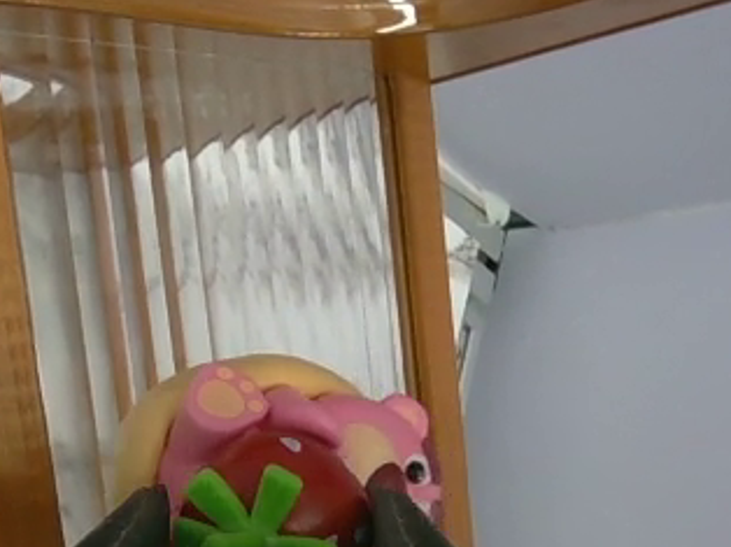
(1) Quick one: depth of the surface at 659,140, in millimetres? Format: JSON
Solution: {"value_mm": 489}
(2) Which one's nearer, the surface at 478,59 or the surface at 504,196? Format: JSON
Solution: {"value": "surface at 478,59"}
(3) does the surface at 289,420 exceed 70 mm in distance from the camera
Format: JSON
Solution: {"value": true}
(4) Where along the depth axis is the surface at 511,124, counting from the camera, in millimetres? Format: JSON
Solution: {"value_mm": 504}
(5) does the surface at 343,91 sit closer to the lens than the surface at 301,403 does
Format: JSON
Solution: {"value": false}
